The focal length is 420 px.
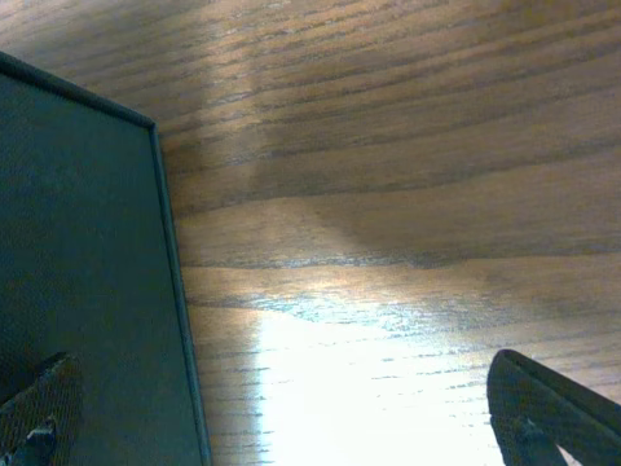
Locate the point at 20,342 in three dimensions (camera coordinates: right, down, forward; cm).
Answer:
(-6.3, 2.4, 8.6)

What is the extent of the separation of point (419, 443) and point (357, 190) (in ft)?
0.279

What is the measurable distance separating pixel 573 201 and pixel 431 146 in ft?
0.144

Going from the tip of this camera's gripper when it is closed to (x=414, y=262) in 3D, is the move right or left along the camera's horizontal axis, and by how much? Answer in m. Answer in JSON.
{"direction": "right", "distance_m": 0.041}

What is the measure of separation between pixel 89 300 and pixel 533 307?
0.129 meters

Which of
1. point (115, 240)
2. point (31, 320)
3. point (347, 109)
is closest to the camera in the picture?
point (31, 320)

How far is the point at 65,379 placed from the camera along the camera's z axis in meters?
0.086

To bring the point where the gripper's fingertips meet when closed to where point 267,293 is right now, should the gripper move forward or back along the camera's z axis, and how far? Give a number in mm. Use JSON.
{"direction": "forward", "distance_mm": 54}

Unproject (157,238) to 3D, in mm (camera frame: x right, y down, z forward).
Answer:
(-53, 2, 142)

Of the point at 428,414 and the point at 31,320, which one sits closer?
the point at 31,320

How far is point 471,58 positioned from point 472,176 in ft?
0.120

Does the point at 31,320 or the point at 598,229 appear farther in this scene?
the point at 598,229

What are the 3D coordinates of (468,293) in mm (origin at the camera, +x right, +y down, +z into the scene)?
(49, 19, 136)

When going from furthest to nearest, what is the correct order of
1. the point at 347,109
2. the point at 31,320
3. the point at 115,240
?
the point at 347,109 → the point at 115,240 → the point at 31,320

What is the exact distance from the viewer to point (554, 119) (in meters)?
0.130

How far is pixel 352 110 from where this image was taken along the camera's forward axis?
14.1 cm

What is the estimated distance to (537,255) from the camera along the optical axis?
132 mm

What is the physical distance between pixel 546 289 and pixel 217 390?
11.5 cm

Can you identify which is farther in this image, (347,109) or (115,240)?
(347,109)

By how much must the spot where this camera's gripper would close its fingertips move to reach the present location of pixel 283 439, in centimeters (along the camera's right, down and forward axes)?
(-0.2, 3.9, 5.4)

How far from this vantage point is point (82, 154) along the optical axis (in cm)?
11.2

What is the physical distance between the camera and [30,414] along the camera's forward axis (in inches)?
2.94

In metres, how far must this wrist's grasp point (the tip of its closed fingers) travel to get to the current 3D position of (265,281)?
0.057

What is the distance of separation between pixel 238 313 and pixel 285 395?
0.033 metres

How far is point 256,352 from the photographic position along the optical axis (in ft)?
0.491

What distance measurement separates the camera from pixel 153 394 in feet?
0.419

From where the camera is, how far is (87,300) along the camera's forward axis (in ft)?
0.349
